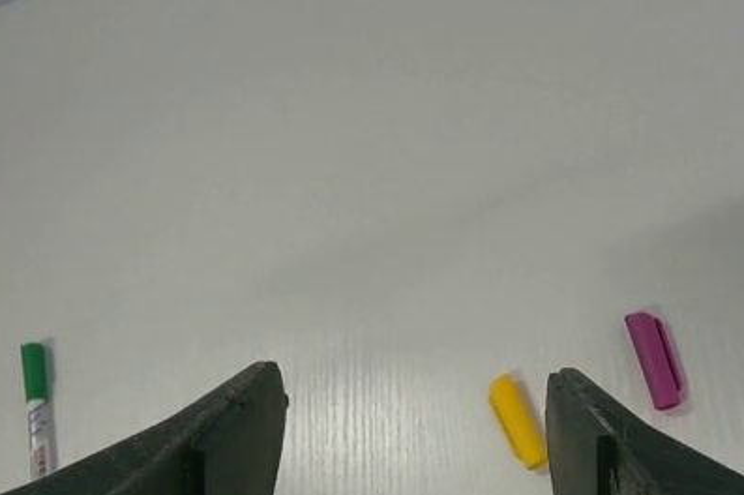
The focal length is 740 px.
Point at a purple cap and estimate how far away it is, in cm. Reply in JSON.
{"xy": [653, 360], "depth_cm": 30.3}
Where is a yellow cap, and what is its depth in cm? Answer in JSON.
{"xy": [516, 420], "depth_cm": 31.8}
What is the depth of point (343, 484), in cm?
34.6
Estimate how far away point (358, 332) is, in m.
0.373
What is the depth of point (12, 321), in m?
0.479
